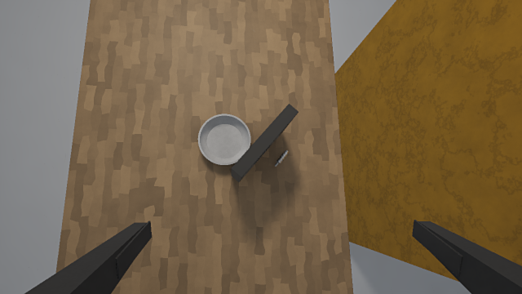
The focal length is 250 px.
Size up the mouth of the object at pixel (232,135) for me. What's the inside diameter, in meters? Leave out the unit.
0.104
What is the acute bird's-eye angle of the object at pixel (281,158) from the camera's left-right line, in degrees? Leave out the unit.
50
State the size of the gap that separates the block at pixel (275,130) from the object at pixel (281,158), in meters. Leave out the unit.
0.030
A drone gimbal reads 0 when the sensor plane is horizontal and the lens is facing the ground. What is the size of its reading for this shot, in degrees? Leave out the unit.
13
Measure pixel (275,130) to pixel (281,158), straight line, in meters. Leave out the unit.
0.138
